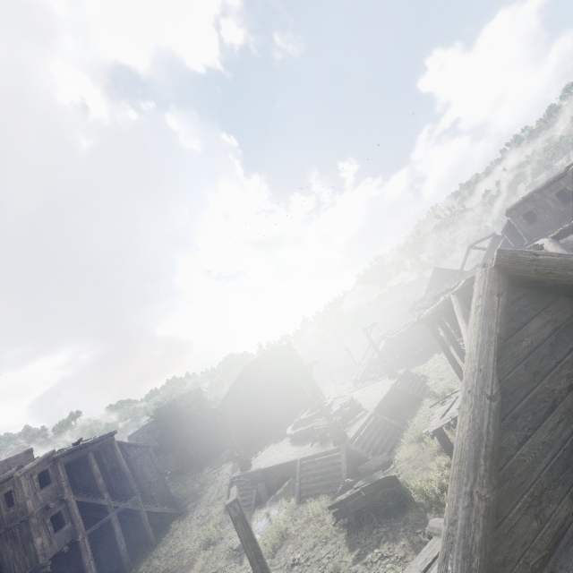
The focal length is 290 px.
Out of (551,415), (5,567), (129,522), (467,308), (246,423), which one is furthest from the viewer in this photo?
(246,423)

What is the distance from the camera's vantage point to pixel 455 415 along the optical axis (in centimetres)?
1200

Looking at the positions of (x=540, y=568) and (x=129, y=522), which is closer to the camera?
(x=540, y=568)

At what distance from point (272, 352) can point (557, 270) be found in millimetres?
35775

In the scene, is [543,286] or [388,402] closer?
[543,286]

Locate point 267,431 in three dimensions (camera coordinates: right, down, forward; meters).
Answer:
(-2.74, 20.69, 40.75)

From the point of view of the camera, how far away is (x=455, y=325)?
20031mm

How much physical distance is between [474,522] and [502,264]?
3521mm

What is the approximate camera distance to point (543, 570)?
3184 millimetres

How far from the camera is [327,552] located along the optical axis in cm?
1099

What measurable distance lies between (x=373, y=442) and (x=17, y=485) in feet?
73.8

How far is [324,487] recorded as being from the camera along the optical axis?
15.4 meters

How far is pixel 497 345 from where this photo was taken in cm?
406

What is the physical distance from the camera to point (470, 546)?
9.53 ft

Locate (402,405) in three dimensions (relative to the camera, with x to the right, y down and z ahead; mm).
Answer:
(8625, 8825, 21312)

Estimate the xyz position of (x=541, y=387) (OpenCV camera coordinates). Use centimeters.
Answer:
(370, 146, 416)

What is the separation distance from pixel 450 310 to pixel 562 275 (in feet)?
58.3

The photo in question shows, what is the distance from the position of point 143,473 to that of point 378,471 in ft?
81.5

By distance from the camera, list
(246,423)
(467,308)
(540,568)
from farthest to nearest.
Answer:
1. (246,423)
2. (467,308)
3. (540,568)

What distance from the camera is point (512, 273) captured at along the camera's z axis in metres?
4.54

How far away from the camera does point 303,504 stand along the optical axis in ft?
51.3

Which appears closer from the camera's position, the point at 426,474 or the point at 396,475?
the point at 396,475

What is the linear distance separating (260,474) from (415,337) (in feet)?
80.9
